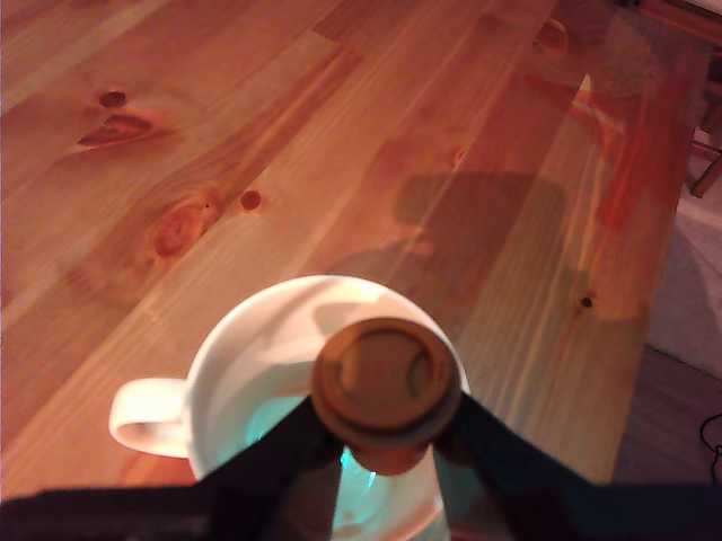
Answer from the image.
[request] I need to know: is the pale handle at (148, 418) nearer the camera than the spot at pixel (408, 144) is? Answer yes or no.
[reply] Yes
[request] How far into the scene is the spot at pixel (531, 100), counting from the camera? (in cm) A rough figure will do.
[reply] 36 centimetres
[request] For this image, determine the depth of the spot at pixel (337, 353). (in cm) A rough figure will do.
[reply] 10 centimetres
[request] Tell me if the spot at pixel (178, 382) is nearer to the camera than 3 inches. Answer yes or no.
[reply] No
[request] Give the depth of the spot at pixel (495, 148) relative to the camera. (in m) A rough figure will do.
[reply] 0.33 metres
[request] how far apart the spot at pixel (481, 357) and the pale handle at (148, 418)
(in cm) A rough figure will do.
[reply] 16 centimetres
